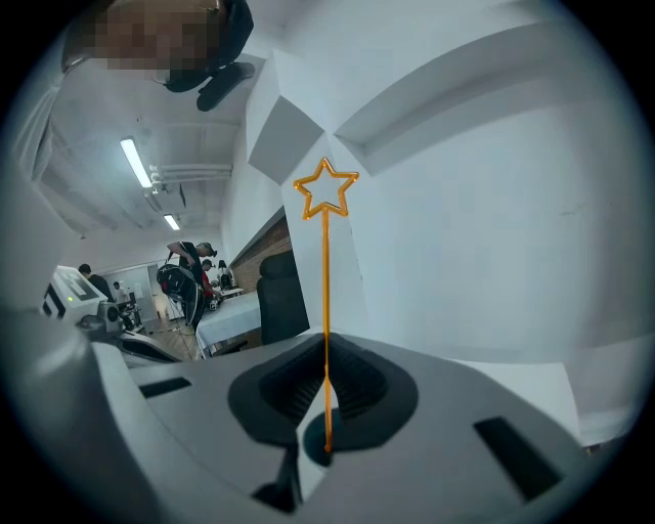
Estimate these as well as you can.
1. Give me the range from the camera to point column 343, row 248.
47 centimetres.
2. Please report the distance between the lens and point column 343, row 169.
46 centimetres.
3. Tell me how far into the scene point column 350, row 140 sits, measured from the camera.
50 centimetres.
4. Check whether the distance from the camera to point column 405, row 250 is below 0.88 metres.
Yep.
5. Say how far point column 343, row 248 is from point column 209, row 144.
272 centimetres.
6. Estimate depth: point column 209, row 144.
164 centimetres.
